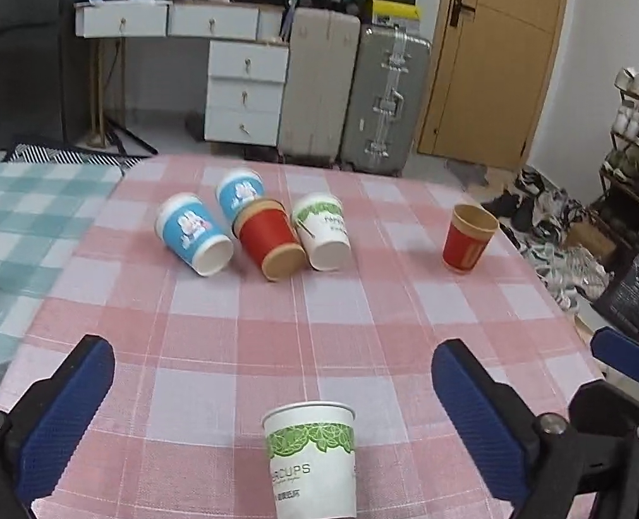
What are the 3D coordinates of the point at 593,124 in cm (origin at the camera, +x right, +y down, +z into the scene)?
(215.2, -97.1, 231.2)

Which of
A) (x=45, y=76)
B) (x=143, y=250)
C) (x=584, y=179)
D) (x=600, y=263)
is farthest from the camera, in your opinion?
(x=584, y=179)

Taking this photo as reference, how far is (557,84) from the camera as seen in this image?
8.701 ft

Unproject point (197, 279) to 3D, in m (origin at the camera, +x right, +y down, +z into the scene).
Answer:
(-0.146, 0.025, 0.453)

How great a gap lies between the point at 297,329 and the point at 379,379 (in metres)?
0.107

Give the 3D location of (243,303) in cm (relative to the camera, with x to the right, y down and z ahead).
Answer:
(-8.8, 5.1, 44.2)

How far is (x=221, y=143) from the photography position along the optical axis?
6.747 feet

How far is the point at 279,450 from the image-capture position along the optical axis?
10.19 inches

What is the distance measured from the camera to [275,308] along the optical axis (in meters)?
0.448

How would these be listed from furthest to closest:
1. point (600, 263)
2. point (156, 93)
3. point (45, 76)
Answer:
point (156, 93) → point (600, 263) → point (45, 76)

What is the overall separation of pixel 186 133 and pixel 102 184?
62.11 inches

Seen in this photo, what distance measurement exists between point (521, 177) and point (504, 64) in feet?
2.956

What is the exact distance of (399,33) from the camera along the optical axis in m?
1.706

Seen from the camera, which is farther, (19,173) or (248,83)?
(248,83)

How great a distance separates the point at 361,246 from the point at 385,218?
0.123 metres

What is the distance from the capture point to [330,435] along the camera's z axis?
262mm

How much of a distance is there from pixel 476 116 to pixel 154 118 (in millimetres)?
2393

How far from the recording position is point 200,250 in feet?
1.419

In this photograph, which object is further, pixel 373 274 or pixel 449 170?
pixel 449 170

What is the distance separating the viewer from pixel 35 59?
1405 mm

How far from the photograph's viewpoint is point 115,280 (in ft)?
1.362

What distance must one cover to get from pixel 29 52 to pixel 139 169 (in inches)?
63.73

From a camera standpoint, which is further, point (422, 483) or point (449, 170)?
point (449, 170)
